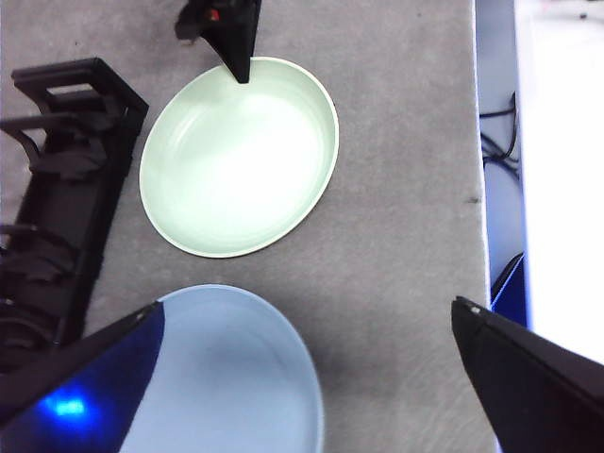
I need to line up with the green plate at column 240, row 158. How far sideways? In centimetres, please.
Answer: 6.8cm left
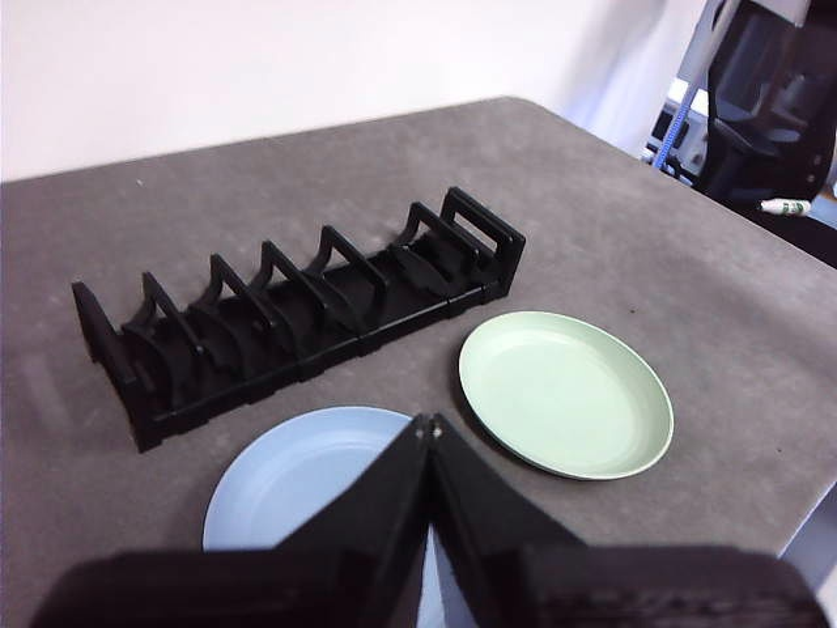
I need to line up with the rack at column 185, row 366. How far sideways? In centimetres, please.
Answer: 19.9cm left
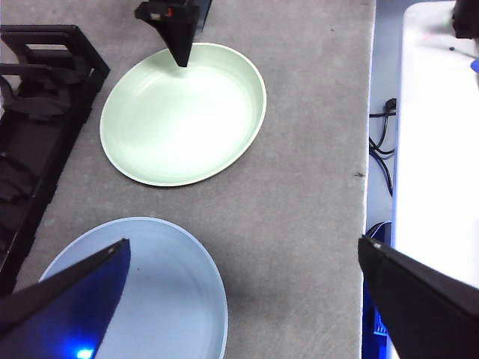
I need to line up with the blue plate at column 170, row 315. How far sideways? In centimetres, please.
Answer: 7.1cm left
